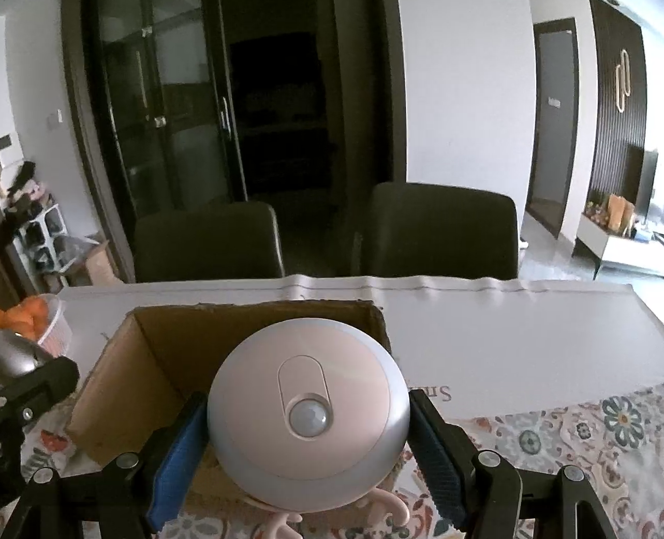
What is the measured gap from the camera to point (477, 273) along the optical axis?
0.687m

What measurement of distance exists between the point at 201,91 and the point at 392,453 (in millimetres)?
1526

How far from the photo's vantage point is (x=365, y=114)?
134.7 centimetres

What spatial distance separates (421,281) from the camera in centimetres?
54.5

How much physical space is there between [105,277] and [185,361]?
163.1 centimetres

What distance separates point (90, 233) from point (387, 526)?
1.922 meters

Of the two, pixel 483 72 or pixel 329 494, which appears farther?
pixel 483 72

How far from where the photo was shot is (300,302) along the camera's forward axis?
257mm

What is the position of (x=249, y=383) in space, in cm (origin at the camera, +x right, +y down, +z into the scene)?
(-2.5, 3.5, 9.1)

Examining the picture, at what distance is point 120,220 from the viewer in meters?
1.490

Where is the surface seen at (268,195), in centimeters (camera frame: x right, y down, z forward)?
(-30.3, -37.1, 152.2)

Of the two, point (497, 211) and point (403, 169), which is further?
point (403, 169)

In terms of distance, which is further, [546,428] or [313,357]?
[546,428]

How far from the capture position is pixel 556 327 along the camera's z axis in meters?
0.426

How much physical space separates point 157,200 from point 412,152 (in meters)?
1.262

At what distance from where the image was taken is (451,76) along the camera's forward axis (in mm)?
1034

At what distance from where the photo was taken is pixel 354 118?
53.54 inches
